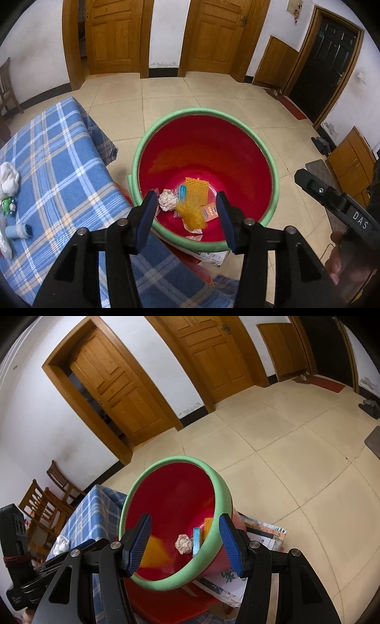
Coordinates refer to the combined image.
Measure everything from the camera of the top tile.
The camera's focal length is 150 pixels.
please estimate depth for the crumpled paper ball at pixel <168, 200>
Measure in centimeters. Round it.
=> The camera is 36 centimeters from the crumpled paper ball at pixel <168, 200>.
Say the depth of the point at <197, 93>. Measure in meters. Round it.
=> Its depth is about 1.39 meters.
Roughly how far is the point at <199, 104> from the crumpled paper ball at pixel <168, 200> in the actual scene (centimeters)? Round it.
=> Roughly 109 centimeters in a straight line.
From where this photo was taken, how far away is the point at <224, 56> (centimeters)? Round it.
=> About 167 centimeters.
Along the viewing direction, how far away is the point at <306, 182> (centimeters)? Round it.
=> Somewhere near 11 centimeters.
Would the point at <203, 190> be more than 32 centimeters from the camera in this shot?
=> Yes
